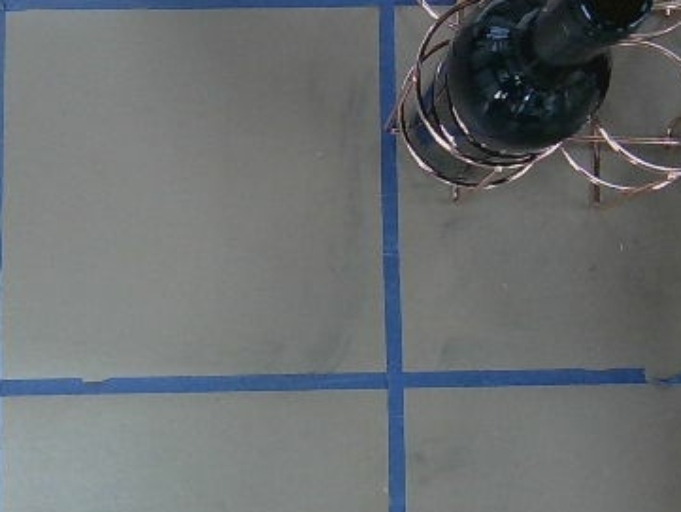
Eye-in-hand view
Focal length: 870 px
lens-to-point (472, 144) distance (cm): 42.1
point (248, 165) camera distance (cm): 54.0
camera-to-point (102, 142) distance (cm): 53.7
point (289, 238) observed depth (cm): 53.7
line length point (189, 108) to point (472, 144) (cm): 20.1
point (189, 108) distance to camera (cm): 54.2
